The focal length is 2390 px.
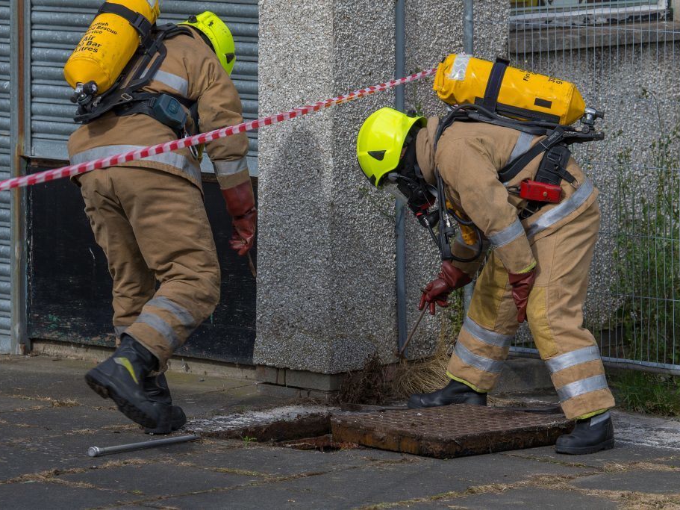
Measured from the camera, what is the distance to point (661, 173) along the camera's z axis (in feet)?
43.0

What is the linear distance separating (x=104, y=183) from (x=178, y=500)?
2.30 meters

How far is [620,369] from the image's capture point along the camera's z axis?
12589 mm

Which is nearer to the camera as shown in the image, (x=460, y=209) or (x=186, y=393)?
(x=460, y=209)

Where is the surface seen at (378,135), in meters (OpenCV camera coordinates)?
(0.17, -0.53, 10.60)

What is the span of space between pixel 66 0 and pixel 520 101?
460cm

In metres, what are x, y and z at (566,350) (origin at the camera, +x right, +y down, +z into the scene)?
(0.95, 0.40, 10.08)

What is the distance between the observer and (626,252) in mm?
12729

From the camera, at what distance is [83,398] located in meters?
12.3

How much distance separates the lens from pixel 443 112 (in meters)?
13.3

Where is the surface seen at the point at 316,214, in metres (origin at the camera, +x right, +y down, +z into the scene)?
(-0.12, -0.21, 12.23)

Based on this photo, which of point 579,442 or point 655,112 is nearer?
point 579,442

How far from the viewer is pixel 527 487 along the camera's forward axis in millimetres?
8907

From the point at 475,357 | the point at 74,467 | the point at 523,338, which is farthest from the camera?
the point at 523,338

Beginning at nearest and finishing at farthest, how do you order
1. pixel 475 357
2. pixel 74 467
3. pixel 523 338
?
pixel 74 467, pixel 475 357, pixel 523 338

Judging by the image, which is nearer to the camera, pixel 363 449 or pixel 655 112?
pixel 363 449

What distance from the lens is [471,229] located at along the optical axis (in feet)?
35.0

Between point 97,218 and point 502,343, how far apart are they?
6.58ft

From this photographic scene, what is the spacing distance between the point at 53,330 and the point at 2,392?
7.58 ft

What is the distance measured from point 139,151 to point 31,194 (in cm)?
480

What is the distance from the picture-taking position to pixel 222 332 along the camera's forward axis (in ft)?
44.1

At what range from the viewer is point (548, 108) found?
10.3m

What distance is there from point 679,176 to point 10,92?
4.37 meters
